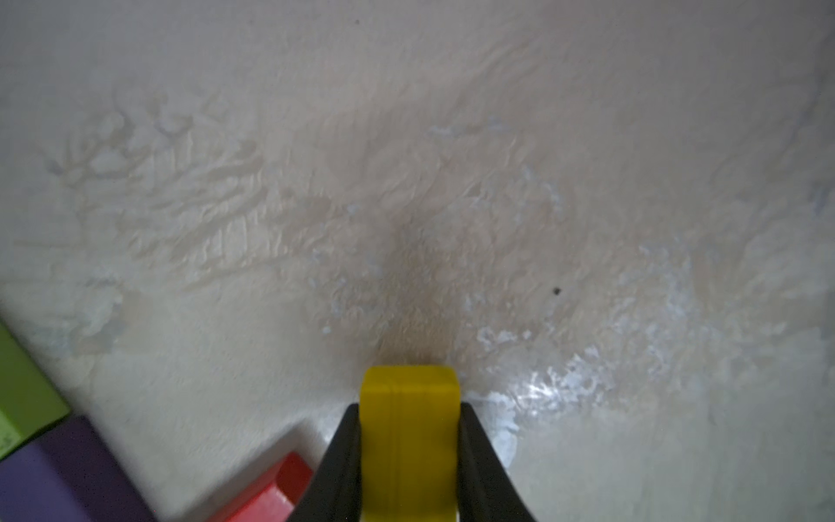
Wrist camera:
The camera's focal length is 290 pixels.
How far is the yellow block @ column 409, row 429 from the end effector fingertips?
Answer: ~14 mm
